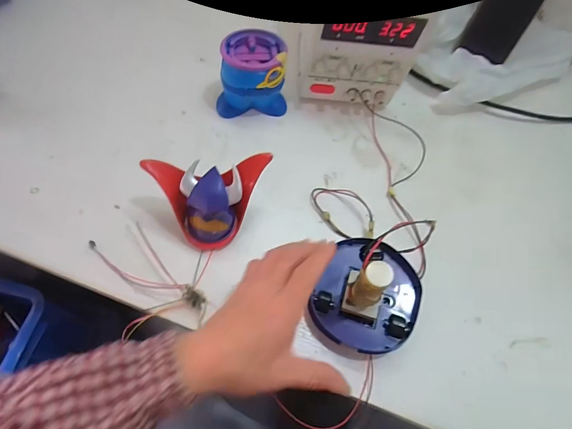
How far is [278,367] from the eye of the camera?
25.2cm

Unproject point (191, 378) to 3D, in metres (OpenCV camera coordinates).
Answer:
(-0.067, 0.116, 0.236)

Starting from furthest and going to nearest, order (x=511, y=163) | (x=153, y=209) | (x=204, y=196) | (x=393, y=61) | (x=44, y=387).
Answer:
(x=511, y=163), (x=393, y=61), (x=153, y=209), (x=204, y=196), (x=44, y=387)

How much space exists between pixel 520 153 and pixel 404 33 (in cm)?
22.7

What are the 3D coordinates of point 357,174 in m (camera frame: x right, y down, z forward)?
(0.089, -0.050, 0.446)

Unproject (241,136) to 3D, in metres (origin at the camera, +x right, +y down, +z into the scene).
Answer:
(-0.061, -0.105, 0.454)

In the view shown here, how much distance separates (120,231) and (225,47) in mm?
254

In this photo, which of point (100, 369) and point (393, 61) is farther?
point (393, 61)

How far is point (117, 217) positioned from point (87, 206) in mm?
39

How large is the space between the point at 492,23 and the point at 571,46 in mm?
136

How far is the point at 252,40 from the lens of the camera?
429mm

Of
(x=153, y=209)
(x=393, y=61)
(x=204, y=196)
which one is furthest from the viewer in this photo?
(x=393, y=61)

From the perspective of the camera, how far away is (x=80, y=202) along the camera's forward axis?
14.70 inches

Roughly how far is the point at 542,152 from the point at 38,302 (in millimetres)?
707

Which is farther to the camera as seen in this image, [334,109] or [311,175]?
[334,109]

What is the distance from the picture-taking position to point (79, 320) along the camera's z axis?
596 mm

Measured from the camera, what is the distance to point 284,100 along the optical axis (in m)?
0.48

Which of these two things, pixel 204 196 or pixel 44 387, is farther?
pixel 204 196

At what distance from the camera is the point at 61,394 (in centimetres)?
21.2

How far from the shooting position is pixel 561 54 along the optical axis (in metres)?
0.56

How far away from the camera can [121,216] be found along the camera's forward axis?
374mm

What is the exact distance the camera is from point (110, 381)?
225mm

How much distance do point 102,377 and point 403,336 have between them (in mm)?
259
